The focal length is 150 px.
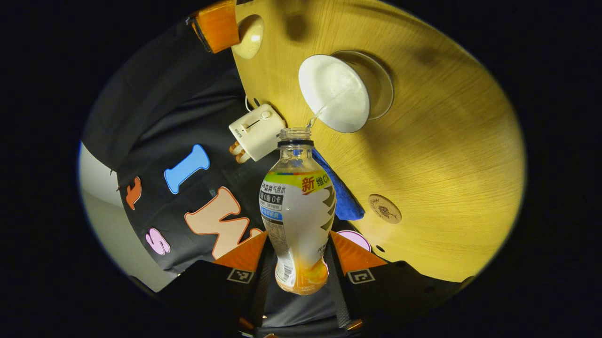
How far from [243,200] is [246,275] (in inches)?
20.88

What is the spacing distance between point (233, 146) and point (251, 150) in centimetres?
10.2

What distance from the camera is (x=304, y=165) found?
0.101 m

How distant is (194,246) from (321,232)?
0.696m

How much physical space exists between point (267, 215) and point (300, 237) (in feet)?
0.093

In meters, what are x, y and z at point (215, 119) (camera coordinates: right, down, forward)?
(-0.396, -0.288, 0.587)

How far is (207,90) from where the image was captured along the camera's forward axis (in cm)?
51.7

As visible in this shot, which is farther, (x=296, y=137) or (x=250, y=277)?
(x=296, y=137)

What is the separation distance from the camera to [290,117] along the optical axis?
13.74 inches

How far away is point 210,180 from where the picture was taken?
55.8 centimetres

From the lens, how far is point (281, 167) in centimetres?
10.1

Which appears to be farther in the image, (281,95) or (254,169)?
(254,169)

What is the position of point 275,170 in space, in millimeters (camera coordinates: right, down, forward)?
(-16, -2, 102)

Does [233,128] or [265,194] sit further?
[233,128]

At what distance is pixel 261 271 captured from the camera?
0.079 m

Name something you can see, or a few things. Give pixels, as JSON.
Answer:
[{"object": "water bottle", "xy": [296, 211]}, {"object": "teacup", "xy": [335, 99]}, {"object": "worktop", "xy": [447, 155]}, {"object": "coaster", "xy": [384, 208]}]

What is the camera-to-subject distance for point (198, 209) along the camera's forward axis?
1.686 feet

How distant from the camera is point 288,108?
0.325 m
